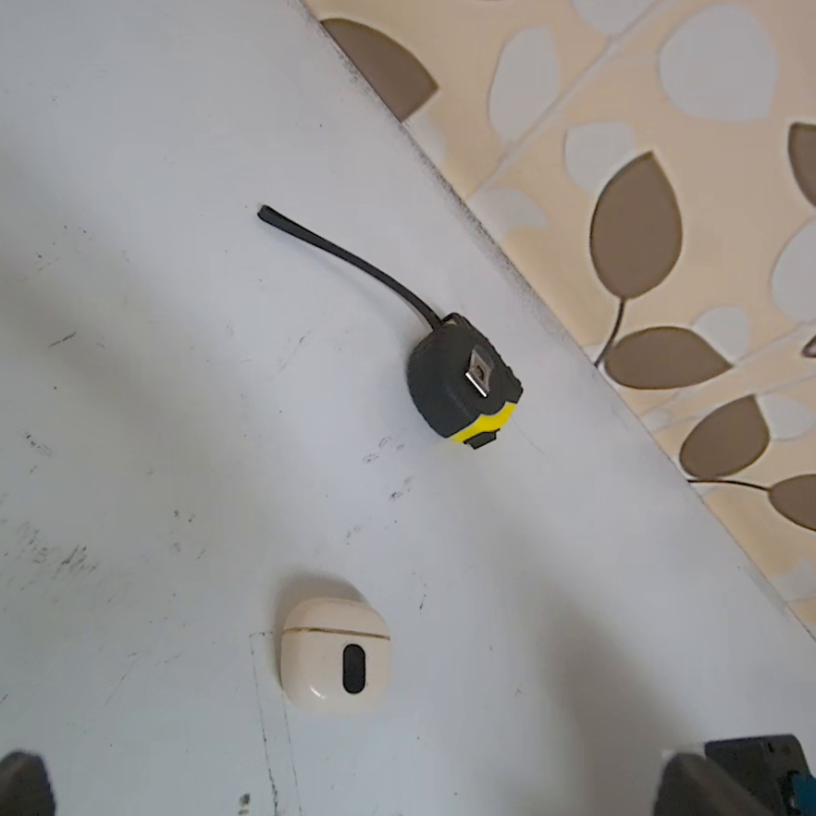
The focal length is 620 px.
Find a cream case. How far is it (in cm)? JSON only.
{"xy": [336, 656], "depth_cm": 26.2}
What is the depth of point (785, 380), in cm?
53.7
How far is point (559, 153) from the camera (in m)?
0.496
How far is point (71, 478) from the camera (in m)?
0.241
